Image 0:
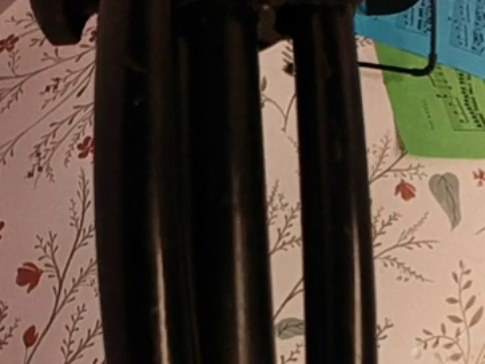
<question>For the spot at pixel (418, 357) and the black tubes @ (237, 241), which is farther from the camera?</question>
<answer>Comparing the black tubes @ (237, 241) and the spot at pixel (418, 357), the more distant object is the spot at pixel (418, 357).</answer>
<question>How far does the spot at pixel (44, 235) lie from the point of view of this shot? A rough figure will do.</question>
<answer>The camera is separated from the spot at pixel (44, 235) by 23 centimeters.</answer>
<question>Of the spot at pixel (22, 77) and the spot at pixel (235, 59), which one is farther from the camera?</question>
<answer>Measured from the camera, the farther of the spot at pixel (235, 59) and the spot at pixel (22, 77) is the spot at pixel (22, 77).</answer>
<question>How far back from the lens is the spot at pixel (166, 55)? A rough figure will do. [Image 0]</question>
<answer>The distance from the camera to the spot at pixel (166, 55) comes out to 6 centimeters.</answer>
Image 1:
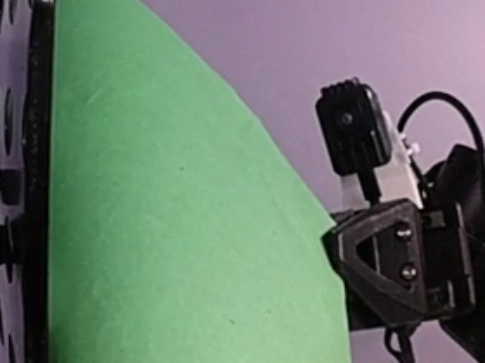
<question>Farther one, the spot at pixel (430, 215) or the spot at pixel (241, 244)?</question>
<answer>Of the spot at pixel (430, 215) and the spot at pixel (241, 244), the one sitting further away is the spot at pixel (430, 215).</answer>
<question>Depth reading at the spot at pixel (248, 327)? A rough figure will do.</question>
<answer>In this image, the depth of the spot at pixel (248, 327) is roughly 16 centimeters.</answer>
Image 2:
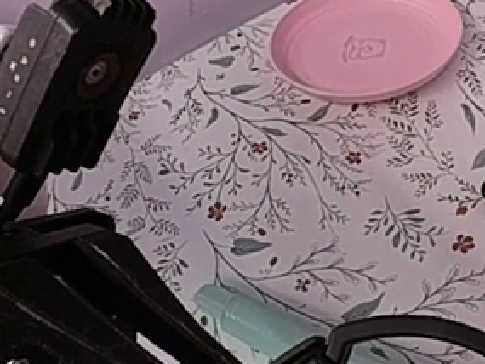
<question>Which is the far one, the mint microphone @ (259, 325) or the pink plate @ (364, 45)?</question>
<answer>Given the mint microphone @ (259, 325) and the pink plate @ (364, 45), the farther one from the lens is the pink plate.</answer>
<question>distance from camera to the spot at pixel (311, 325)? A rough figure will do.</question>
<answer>The range from the camera to the spot at pixel (311, 325) is 39 centimeters.</answer>
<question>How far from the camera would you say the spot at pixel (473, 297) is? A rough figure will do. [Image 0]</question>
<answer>The estimated depth of the spot at pixel (473, 297) from the camera is 21 centimeters.</answer>
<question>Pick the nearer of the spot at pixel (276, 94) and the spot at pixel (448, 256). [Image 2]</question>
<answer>Weighing the spot at pixel (276, 94) against the spot at pixel (448, 256) for camera distance, the nearer is the spot at pixel (448, 256).</answer>
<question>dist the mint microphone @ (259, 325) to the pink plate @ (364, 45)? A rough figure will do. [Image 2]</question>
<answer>The straight-line distance between the mint microphone @ (259, 325) and the pink plate @ (364, 45) is 33 centimeters.</answer>
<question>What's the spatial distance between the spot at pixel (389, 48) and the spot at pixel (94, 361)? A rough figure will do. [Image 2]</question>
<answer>The distance from the spot at pixel (389, 48) to the spot at pixel (94, 361) is 50 centimeters.</answer>
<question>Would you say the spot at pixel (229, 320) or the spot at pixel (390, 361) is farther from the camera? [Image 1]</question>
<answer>Checking the spot at pixel (229, 320) against the spot at pixel (390, 361), the farther from the camera turns out to be the spot at pixel (390, 361).</answer>
